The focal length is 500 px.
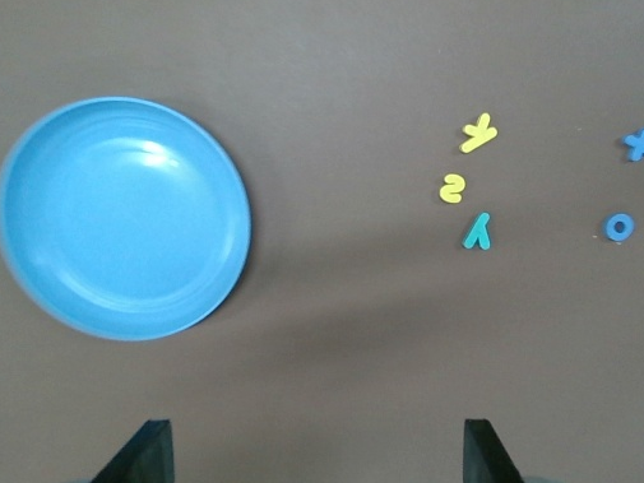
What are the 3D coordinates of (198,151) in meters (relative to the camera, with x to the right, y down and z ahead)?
(-0.100, -0.074, 0.408)

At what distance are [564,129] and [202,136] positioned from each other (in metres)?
0.31

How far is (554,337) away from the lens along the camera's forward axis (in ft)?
1.49

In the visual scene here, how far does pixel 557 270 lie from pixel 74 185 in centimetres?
42.8

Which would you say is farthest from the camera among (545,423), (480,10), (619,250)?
(545,423)

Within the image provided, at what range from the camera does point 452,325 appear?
451mm

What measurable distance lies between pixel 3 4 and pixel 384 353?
1.390 feet

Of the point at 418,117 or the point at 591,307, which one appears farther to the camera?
the point at 591,307

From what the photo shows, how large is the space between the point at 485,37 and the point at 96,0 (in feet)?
1.03

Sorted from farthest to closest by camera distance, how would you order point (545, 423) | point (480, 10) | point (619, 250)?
1. point (545, 423)
2. point (619, 250)
3. point (480, 10)

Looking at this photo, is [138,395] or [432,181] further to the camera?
[138,395]

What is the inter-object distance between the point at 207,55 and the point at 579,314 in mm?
403

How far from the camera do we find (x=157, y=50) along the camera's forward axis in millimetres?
405

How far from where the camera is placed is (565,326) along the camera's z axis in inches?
17.82

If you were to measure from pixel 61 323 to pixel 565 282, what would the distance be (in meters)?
0.46

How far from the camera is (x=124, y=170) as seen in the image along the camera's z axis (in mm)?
416

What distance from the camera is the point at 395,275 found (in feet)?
1.45

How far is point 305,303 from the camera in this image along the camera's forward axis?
445mm

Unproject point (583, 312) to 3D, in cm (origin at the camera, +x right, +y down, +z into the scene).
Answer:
(24.7, 6.7, 45.0)

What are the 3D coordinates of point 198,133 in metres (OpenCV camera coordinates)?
(-0.097, -0.085, 0.395)

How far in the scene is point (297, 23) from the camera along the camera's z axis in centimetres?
40.2

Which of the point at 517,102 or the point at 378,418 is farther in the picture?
the point at 378,418

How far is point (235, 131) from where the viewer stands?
1.369ft
